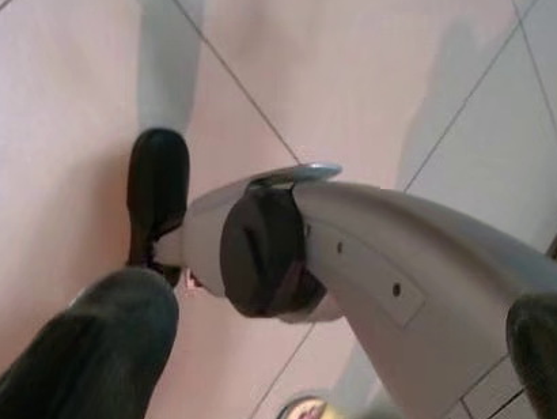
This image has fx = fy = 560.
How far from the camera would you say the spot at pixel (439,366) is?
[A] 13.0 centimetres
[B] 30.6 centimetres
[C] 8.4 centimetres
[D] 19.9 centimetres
[D]
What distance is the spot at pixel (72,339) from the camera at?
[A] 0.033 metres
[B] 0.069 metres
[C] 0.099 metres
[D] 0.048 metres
[B]
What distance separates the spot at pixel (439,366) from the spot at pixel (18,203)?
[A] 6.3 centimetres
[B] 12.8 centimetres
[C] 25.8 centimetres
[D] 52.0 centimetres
[D]
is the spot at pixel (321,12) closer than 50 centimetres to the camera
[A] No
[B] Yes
[A]
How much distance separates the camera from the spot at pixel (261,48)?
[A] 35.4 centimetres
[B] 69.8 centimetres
[B]
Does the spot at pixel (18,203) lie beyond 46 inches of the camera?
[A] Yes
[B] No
[B]
